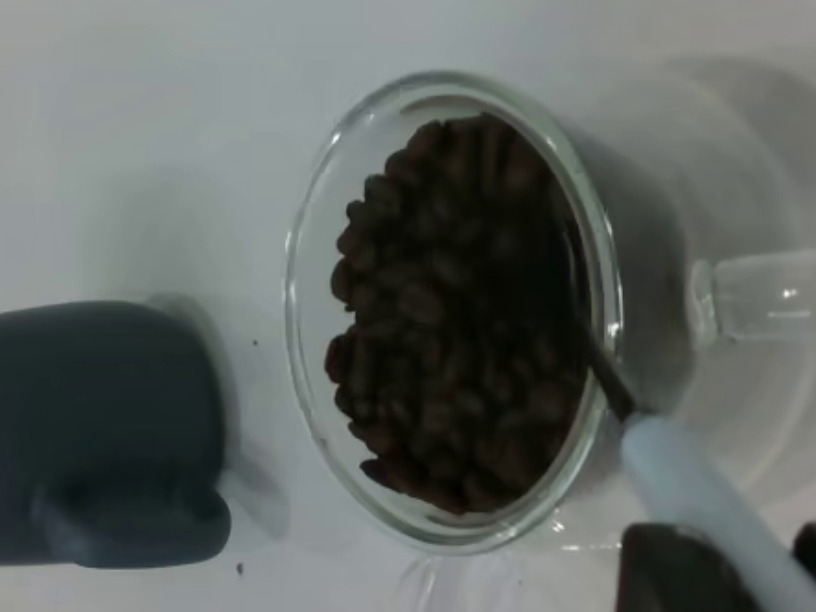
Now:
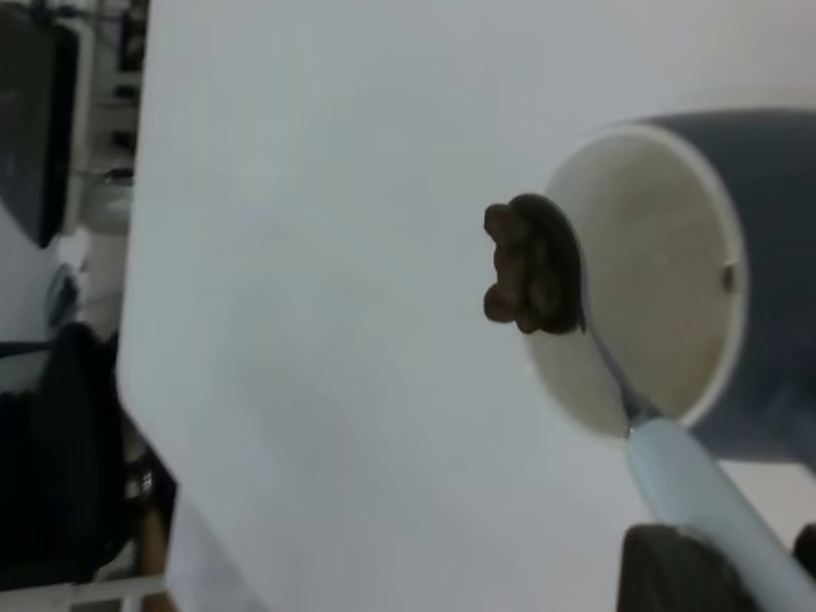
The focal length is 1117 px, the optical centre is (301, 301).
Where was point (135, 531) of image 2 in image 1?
out of view
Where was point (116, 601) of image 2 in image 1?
out of view
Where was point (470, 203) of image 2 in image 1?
out of view
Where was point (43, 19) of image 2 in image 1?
out of view
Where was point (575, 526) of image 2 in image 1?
out of view
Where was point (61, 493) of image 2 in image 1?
out of view
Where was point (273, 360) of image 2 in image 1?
out of view
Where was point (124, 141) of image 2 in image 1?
out of view
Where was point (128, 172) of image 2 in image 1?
out of view
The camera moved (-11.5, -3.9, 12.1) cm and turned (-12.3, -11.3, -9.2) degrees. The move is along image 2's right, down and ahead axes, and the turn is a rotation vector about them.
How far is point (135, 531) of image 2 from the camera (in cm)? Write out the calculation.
Match in image 1: out of view, so can't triangulate
Estimated depth ≈ 257.4 cm
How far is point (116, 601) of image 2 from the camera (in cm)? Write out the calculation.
Match in image 1: out of view, so can't triangulate
Estimated depth ≈ 180.0 cm
